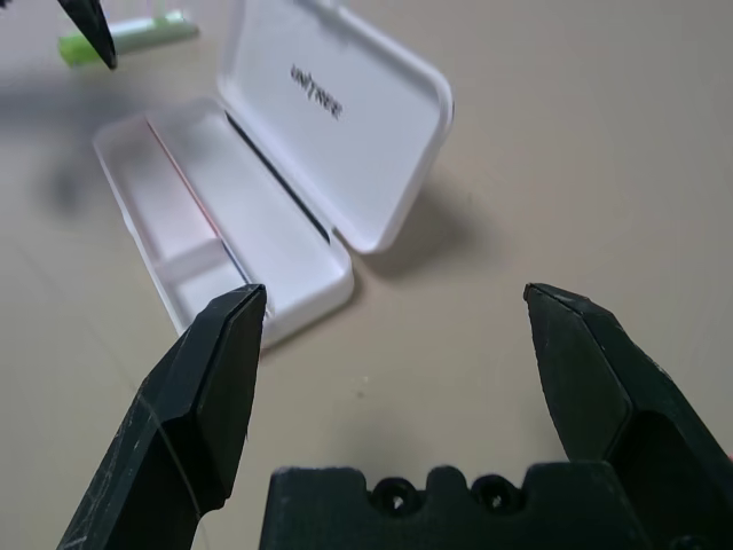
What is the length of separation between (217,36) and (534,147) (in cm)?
29.5

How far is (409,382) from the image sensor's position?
0.647 feet

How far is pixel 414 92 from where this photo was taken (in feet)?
0.616

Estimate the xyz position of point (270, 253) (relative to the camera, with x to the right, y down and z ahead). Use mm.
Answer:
(-47, -11, 240)

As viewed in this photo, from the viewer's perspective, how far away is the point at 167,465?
75mm

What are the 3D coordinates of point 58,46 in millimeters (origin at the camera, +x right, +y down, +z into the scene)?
(-255, -193, 379)

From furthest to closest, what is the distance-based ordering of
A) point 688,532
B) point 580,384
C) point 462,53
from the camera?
point 462,53
point 580,384
point 688,532

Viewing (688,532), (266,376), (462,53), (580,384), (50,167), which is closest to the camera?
(688,532)

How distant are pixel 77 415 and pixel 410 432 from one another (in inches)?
5.66

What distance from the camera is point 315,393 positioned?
0.644 ft

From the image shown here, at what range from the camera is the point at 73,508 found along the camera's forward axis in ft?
0.562

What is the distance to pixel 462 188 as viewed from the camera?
0.269 meters

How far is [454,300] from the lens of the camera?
0.727 feet

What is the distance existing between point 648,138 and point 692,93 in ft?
0.223

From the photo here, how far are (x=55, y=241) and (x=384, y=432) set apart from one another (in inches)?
8.49

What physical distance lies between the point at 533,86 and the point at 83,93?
0.344 meters

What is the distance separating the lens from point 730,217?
24.4 centimetres

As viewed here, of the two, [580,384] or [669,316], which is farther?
[669,316]

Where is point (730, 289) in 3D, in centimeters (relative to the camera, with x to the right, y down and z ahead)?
(18.0, 0.7, 21.6)

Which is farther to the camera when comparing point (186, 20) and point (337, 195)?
point (186, 20)

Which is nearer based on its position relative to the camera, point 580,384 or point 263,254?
point 580,384

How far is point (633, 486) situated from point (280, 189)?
231 millimetres

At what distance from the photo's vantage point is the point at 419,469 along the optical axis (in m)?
0.175
